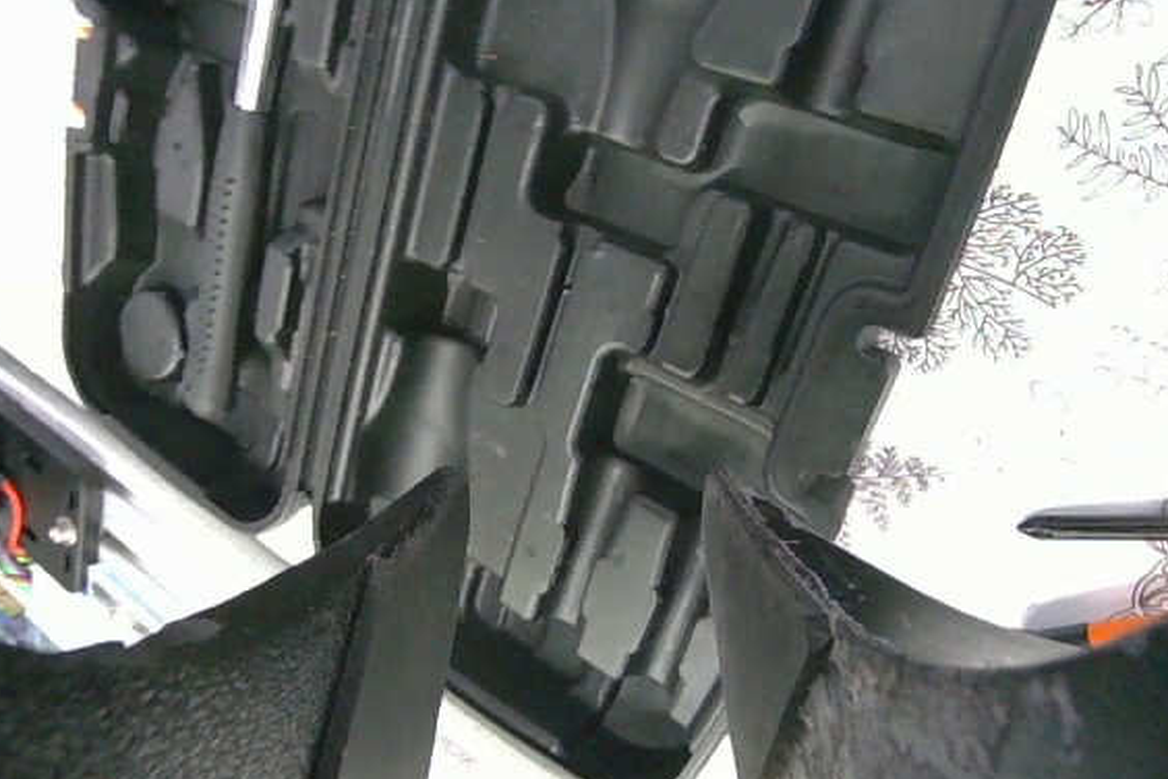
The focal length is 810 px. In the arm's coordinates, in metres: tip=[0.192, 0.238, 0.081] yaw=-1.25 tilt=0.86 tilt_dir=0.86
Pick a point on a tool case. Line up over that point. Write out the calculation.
Tool case: pixel (624, 148)
Spot straight below the gripper: (706, 428)
Error right in the image ≈ -0.025 m
Error up in the image ≈ 0.068 m
Image right, in the arm's axes = (cos(yaw), sin(yaw)) = (cos(-1.25), sin(-1.25)) = (0.315, -0.949)
Image up, in the arm's axes = (-sin(yaw), cos(yaw)) = (0.949, 0.315)
Move = error right × image right + error up × image up = -0.025 × (0.315, -0.949) + 0.068 × (0.949, 0.315) = (0.057, 0.045) m
Target = tip + move = (0.192, 0.238) + (0.057, 0.045) = (0.249, 0.283) m
Length of the move = √(0.057² + 0.045²) = 0.073 m
Lined up before moving (within 0.02 m)? 0.073 ≥ 0.02, so no
